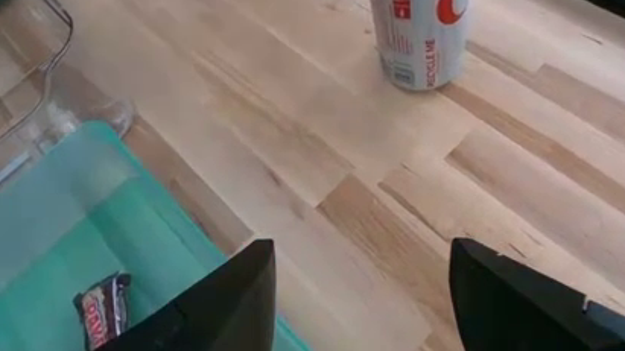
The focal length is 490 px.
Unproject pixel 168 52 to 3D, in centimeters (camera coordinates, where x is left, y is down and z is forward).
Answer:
(13.7, -11.7, 47.0)

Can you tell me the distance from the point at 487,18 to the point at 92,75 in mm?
367

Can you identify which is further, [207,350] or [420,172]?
[420,172]

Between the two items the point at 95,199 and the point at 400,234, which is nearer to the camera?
the point at 400,234

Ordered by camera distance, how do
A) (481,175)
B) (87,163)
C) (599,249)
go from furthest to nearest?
1. (87,163)
2. (481,175)
3. (599,249)

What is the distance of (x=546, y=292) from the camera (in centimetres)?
7.7

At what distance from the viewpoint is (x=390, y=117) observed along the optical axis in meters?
0.387

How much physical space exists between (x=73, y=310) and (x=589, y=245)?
1.199 ft

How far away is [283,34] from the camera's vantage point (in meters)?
0.450

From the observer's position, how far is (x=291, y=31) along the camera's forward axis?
44.9 cm

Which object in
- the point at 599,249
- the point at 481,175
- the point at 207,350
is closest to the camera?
the point at 207,350

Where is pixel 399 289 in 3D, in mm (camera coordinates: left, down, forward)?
(-58, 76, 327)

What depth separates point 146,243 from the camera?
0.383 meters

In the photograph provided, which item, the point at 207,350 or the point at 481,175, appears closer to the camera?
the point at 207,350

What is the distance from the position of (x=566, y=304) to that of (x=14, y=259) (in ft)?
1.355

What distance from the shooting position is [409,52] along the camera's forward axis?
345 millimetres

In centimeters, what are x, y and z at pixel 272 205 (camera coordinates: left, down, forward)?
(3.0, 2.3, 37.5)

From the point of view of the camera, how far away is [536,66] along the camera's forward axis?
1.241 feet

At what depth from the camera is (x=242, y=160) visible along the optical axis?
39.9 centimetres

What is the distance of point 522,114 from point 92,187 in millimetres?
338

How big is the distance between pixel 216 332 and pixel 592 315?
0.053m

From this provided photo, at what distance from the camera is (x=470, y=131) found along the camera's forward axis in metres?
0.366

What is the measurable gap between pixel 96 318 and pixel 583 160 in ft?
1.149
